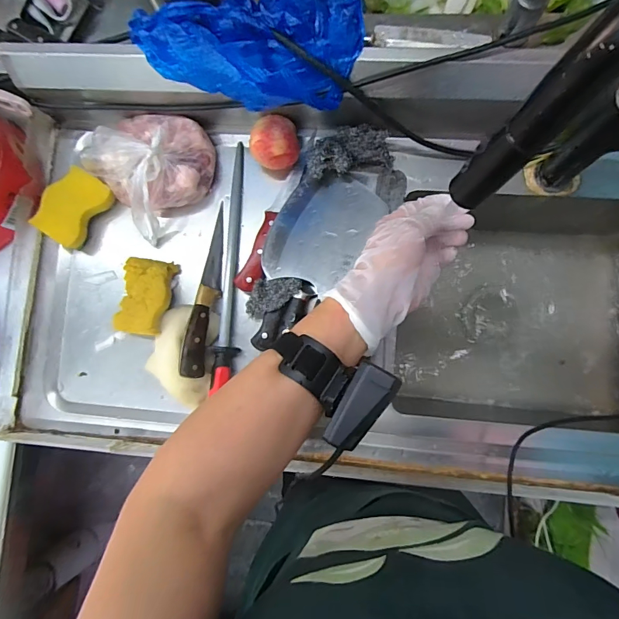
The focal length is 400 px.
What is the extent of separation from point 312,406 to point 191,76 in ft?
1.261

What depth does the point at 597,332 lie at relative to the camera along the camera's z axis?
694 millimetres

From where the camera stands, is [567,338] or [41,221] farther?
[567,338]

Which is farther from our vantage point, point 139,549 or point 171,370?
point 171,370

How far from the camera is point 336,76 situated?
452 mm

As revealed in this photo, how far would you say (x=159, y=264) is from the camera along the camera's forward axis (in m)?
0.562

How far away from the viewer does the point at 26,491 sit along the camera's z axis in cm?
62.5

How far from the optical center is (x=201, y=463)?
27.2 cm

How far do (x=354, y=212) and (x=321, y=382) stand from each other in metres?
0.294

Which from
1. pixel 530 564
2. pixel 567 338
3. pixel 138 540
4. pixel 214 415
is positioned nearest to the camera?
pixel 530 564

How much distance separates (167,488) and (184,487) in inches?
0.43

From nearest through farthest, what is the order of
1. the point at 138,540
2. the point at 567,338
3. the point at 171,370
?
the point at 138,540, the point at 171,370, the point at 567,338

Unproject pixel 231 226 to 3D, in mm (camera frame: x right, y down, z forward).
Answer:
(-112, -119, 570)

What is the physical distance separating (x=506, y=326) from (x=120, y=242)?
2.162ft

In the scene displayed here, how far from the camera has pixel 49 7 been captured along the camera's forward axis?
1.917 ft

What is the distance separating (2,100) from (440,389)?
78.7 centimetres

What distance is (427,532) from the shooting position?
0.854ft

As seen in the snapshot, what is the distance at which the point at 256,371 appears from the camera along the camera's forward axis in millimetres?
301

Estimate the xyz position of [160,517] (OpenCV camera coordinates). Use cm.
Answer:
(-9.5, 13.2, 25.1)

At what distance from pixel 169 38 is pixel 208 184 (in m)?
0.184

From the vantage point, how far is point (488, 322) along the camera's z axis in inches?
27.83

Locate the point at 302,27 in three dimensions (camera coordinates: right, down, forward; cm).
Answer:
(-0.7, -31.4, 44.0)

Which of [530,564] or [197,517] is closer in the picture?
[530,564]
